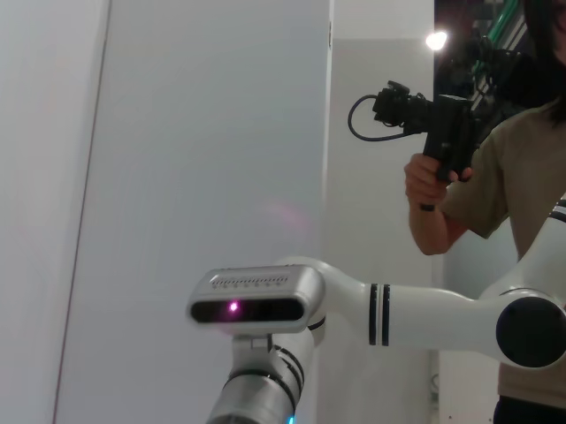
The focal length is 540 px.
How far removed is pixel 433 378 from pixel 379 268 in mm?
405

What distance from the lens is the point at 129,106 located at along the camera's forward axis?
933 mm

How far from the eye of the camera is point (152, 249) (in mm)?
864

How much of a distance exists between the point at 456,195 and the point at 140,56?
2.089 feet

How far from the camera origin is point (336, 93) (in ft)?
6.504

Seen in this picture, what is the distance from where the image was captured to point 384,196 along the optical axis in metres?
1.883

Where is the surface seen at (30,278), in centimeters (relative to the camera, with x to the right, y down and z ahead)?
(-34.3, 8.9, 75.7)

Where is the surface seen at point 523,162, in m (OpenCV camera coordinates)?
(0.444, -0.095, 0.979)

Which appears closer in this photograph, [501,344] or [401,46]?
[501,344]

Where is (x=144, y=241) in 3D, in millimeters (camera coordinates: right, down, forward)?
(-213, 43, 869)

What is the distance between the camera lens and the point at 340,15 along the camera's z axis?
2.035 metres

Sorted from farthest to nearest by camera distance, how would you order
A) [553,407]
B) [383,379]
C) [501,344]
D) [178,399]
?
[383,379] → [553,407] → [178,399] → [501,344]

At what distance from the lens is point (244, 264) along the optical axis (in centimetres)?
83.7

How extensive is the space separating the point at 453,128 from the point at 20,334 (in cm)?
65.8

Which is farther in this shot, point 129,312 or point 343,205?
point 343,205

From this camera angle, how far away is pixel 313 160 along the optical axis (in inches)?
33.95

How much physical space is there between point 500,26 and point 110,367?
4005mm

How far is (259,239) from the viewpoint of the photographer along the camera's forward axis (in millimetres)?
843

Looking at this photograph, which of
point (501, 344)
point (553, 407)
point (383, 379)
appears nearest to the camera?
point (501, 344)

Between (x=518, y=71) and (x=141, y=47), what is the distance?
0.761 meters

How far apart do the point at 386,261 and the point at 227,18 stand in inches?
44.13

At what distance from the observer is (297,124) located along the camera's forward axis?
881 mm

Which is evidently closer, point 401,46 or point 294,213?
point 294,213
